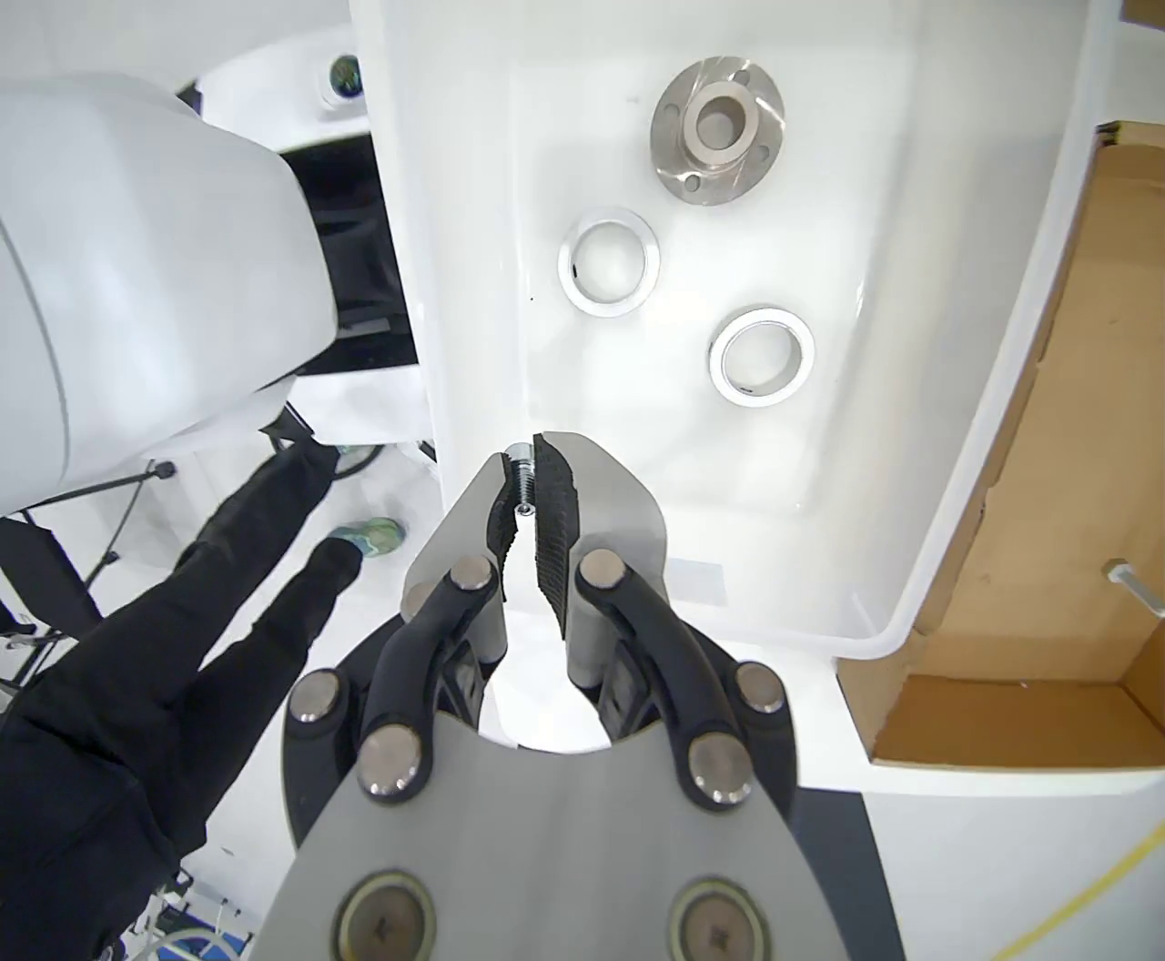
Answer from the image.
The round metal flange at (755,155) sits 176 millimeters from the camera.
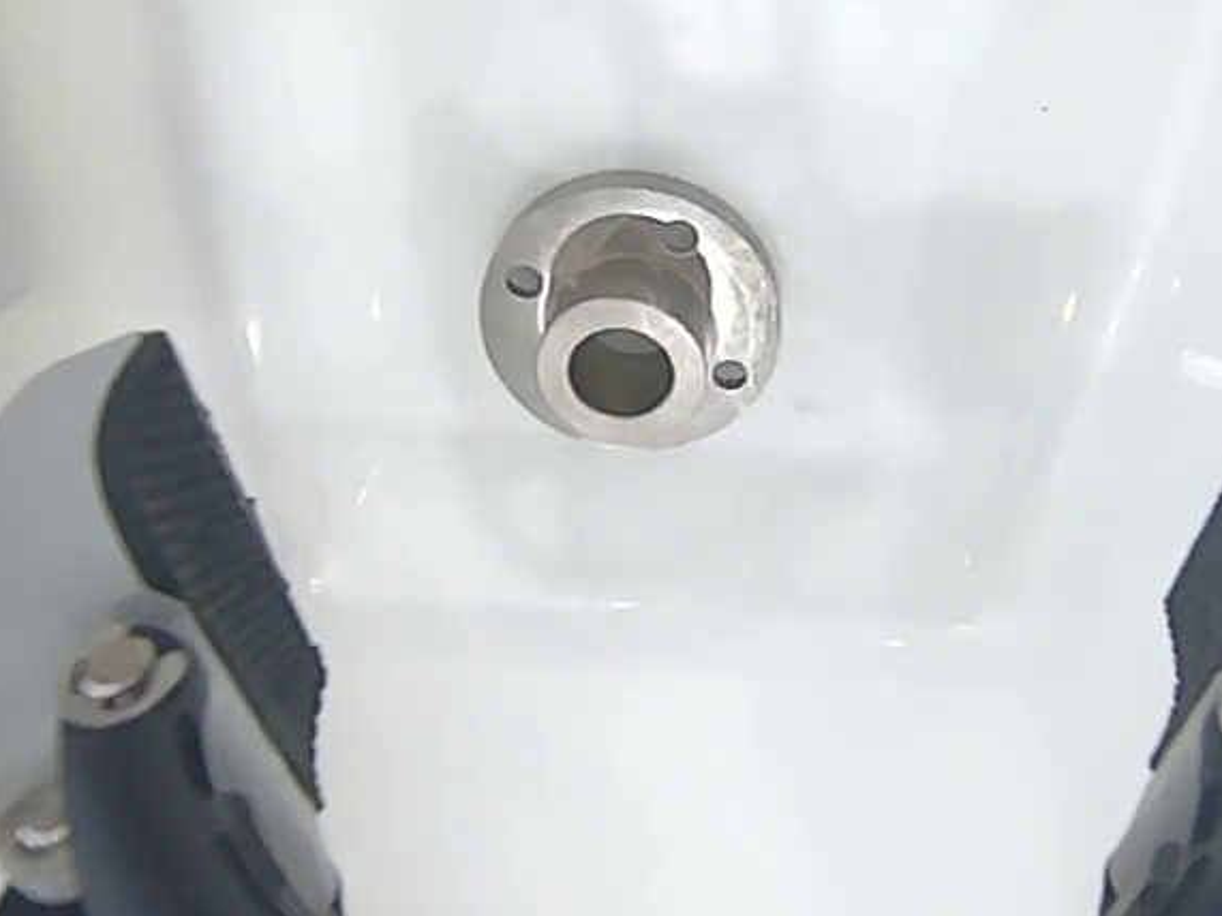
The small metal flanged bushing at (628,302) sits 170 millimeters from the camera.
